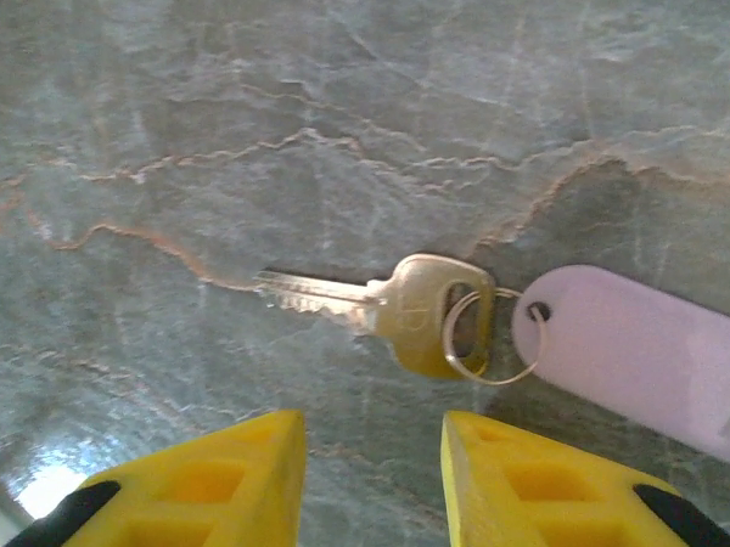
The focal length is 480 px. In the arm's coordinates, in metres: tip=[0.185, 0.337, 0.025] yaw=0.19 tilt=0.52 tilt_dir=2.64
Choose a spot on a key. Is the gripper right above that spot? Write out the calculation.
Key: pixel (402, 309)
Where the gripper would land: (388, 417)
Error right in the image ≈ 0.003 m
Error up in the image ≈ 0.024 m
Image right, in the arm's axes = (cos(yaw), sin(yaw)) = (cos(0.19), sin(0.19)) = (0.982, 0.189)
Image up, in the arm's axes = (-sin(yaw), cos(yaw)) = (-0.189, 0.982)
Move = error right × image right + error up × image up = 0.003 × (0.982, 0.189) + 0.024 × (-0.189, 0.982) = (-0.002, 0.024) m
New position = tip + move = (0.185, 0.337) + (-0.002, 0.024) = (0.183, 0.361) m
Distance to move = √((-0.002)² + 0.024²) = 0.024 m
Lined up (within 0.02 m)? 0.024 ≥ 0.02, so no
